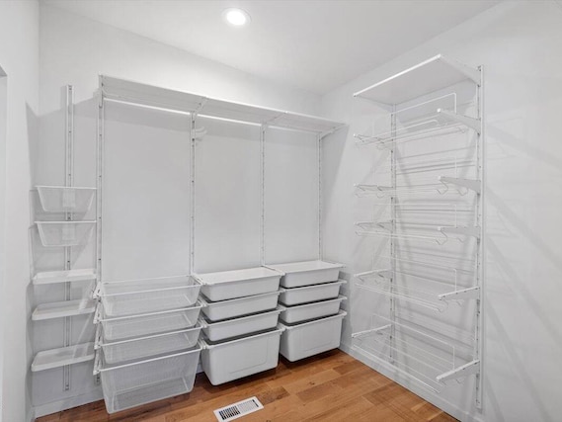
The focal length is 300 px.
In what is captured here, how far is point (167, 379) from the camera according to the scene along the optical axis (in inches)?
80.6

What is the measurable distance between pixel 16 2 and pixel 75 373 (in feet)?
6.84

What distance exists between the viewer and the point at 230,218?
101 inches

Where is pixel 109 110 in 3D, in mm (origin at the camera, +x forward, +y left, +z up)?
(2072, 1173, 687)

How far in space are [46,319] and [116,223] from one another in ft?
2.24

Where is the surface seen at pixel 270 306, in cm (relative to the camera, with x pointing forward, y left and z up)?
(231, 8, -73)

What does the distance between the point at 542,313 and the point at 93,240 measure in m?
2.63

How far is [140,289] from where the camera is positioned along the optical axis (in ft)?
7.08

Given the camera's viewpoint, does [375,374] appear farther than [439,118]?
Yes

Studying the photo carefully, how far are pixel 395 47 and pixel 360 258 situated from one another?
1.66 metres

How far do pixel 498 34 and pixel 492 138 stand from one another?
59 cm

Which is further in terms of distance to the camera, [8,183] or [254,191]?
[254,191]

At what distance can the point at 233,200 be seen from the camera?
8.42 feet

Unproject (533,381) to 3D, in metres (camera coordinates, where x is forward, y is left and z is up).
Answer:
(1.56, -1.30, -0.88)

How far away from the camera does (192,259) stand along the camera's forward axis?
93.2 inches

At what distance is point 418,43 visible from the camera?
7.03 ft

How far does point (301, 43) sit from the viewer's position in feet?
7.23

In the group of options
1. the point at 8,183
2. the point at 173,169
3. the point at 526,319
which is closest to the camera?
the point at 8,183

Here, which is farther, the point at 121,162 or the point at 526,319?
the point at 121,162

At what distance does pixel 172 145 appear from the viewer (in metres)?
2.30

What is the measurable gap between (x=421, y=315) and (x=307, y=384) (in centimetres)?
96

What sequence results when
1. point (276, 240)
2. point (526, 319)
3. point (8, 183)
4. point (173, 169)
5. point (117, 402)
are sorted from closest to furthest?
point (8, 183), point (526, 319), point (117, 402), point (173, 169), point (276, 240)

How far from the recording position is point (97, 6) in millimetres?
1868
